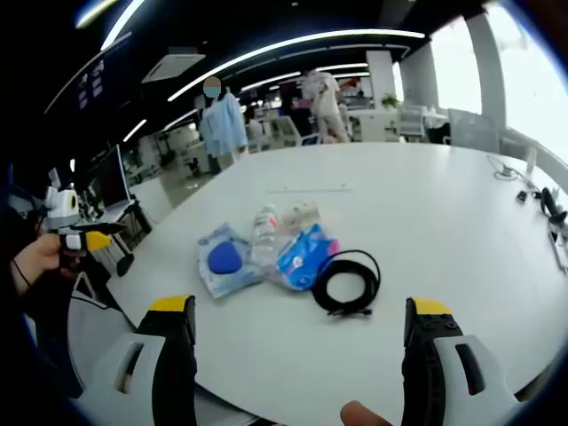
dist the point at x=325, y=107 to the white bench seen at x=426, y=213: 2108 millimetres
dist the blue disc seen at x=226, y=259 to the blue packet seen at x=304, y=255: 172 millimetres
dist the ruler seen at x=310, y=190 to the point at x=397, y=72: 5767 millimetres
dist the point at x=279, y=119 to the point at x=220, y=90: 1078 millimetres
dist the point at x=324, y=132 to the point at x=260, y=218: 2241 millimetres
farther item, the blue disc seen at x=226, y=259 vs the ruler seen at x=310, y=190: the ruler
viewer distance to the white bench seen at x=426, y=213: 385 millimetres
